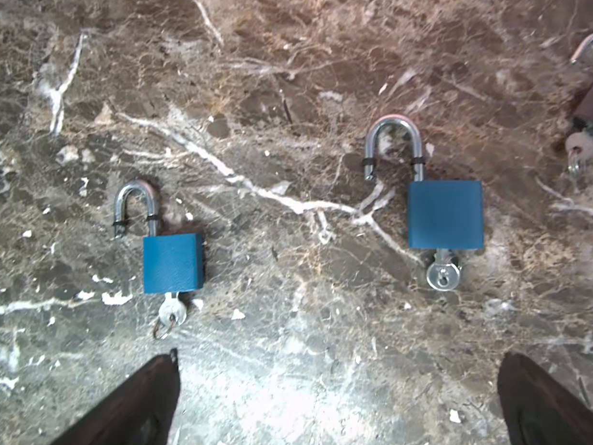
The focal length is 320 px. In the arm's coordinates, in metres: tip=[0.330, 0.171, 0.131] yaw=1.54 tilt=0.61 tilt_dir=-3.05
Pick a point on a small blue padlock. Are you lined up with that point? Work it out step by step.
Small blue padlock: at (444, 204)
Spot straight below the gripper: (349, 296)
Offset right in the picture ≈ 0.059 m
Offset up in the picture ≈ 0.054 m
Picture right, in the arm's axes = (cos(yaw), sin(yaw)) = (cos(1.54), sin(1.54)) = (0.031, 1.000)
Picture up, in the arm's axes = (-sin(yaw), cos(yaw)) = (-1.000, 0.031)
Move = offset right * picture right + offset up * picture up = 0.059 * (0.031, 1.000) + 0.054 * (-1.000, 0.031) = (-0.052, 0.061) m
New position = tip + move = (0.330, 0.171) + (-0.052, 0.061) = (0.278, 0.232) m
Length of the move = sqrt((-0.052)^2 + 0.061^2) = 0.080 m
Lined up (within 0.02 m)? 0.080 >= 0.02, so no
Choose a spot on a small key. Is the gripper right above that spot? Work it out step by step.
Small key: at (579, 144)
Spot straight below the gripper: (349, 296)
Offset right in the picture ≈ 0.145 m
Offset up in the picture ≈ 0.090 m
Picture right, in the arm's axes = (cos(yaw), sin(yaw)) = (cos(1.54), sin(1.54)) = (0.031, 1.000)
Picture up, in the arm's axes = (-sin(yaw), cos(yaw)) = (-1.000, 0.031)
Move = offset right * picture right + offset up * picture up = 0.145 * (0.031, 1.000) + 0.090 * (-1.000, 0.031) = (-0.086, 0.148) m
New position = tip + move = (0.330, 0.171) + (-0.086, 0.148) = (0.244, 0.319) m
Length of the move = sqrt((-0.086)^2 + 0.148^2) = 0.171 m
Lined up (within 0.02 m)? 0.171 >= 0.02, so no
